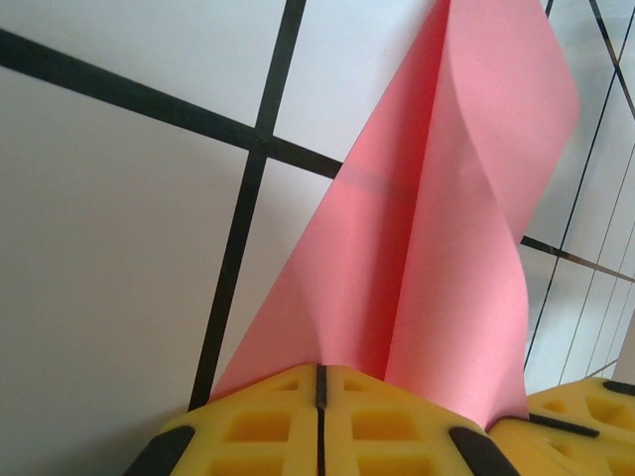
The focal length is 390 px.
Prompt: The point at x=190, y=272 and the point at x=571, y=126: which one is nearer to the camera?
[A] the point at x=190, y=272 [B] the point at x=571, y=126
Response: A

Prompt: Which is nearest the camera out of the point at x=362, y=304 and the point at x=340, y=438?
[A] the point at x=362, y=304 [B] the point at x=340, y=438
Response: B

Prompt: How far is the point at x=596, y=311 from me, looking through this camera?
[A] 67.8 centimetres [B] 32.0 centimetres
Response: B

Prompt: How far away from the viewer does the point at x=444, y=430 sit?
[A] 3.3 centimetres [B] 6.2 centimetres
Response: B

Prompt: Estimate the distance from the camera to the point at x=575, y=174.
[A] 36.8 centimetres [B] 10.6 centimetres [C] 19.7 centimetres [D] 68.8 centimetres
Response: C

